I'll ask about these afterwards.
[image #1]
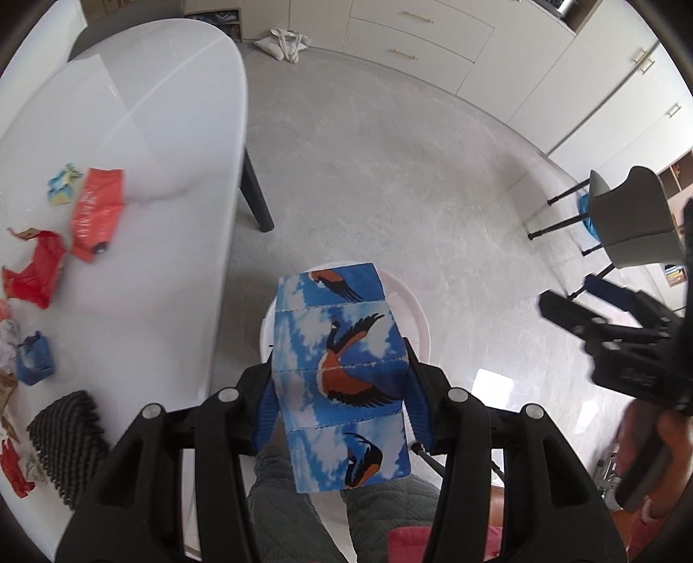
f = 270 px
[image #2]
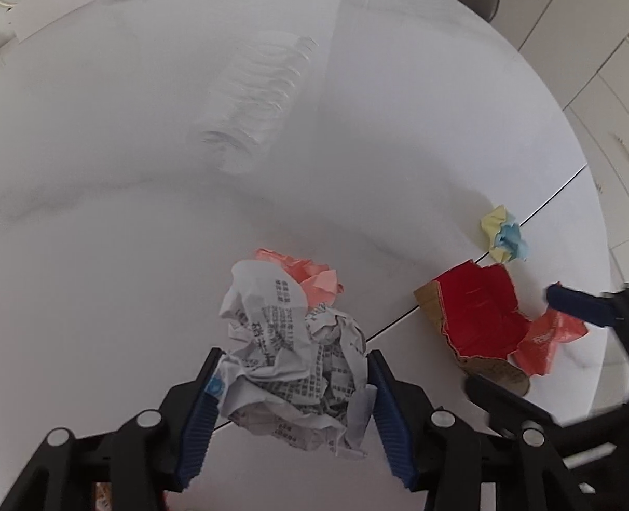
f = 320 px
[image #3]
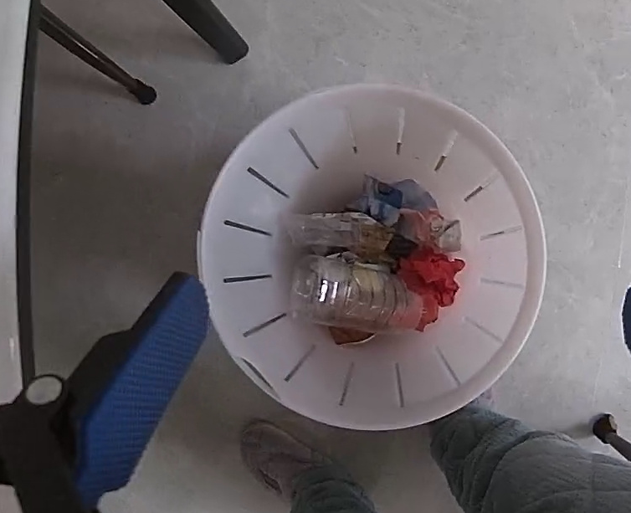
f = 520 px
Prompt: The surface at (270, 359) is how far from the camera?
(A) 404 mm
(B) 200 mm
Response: A

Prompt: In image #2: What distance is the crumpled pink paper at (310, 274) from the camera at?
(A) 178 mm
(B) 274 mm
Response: A

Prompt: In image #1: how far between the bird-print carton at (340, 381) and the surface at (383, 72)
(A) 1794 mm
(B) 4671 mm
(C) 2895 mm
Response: A

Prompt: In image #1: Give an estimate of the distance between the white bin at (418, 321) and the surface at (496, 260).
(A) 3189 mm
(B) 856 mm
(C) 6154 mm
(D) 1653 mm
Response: B

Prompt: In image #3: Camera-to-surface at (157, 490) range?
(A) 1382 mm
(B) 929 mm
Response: B

